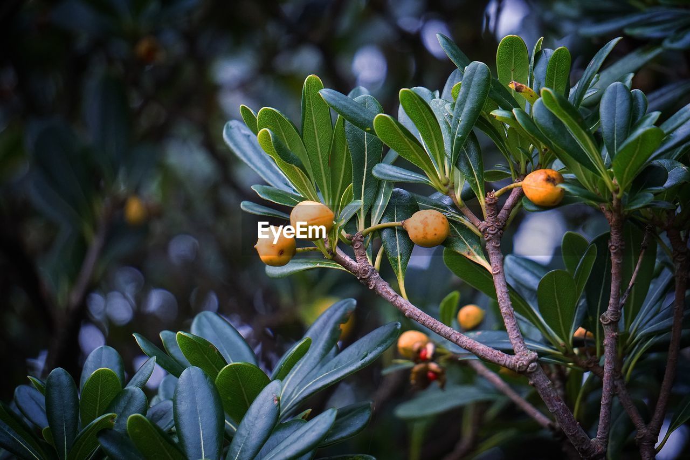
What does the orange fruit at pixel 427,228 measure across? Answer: 0.013 meters
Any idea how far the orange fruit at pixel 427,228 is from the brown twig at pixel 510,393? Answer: 0.104 meters
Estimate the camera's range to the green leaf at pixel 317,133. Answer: 0.263 meters
